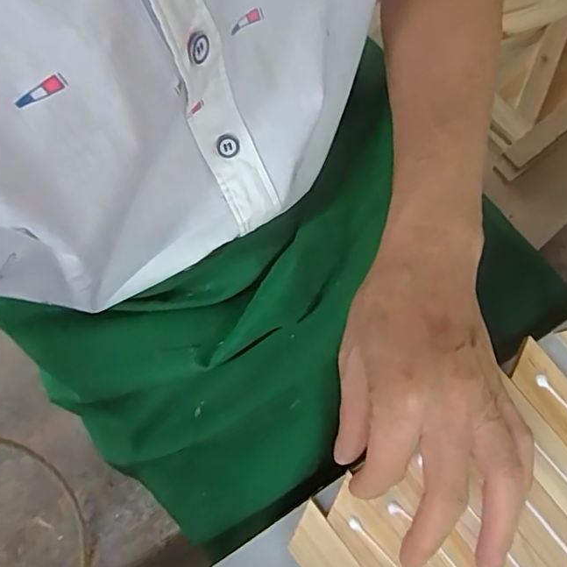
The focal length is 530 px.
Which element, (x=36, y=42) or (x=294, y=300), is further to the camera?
(x=294, y=300)

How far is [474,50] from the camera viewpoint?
0.28 metres

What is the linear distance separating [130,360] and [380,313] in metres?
0.21

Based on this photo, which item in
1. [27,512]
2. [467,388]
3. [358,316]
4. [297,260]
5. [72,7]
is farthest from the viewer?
[27,512]

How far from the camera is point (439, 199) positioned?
0.26 m

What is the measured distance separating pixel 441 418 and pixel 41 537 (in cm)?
93.4

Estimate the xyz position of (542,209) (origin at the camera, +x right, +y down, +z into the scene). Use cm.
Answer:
(27.6, -7.9, 54.0)

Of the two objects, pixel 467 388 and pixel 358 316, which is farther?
pixel 358 316

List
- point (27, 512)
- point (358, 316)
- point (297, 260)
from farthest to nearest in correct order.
point (27, 512) → point (297, 260) → point (358, 316)

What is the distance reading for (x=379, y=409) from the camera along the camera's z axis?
0.23m

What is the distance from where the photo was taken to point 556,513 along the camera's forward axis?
272 mm

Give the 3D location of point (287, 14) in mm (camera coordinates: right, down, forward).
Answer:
(2, -122, 240)

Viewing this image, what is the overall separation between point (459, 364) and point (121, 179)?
16.8cm

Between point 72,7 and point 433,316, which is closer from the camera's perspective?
point 72,7

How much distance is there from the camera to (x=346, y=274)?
1.289ft

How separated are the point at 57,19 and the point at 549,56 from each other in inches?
21.58

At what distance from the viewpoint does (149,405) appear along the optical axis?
1.347 feet

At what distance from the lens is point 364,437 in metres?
0.27

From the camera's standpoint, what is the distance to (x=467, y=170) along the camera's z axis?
0.863 feet

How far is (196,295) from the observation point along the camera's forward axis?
1.286 ft

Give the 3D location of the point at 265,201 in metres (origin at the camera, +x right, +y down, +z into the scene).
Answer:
(-0.009, -0.045, 0.287)

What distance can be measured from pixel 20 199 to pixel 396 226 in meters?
0.17

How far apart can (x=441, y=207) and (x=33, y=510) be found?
963 millimetres
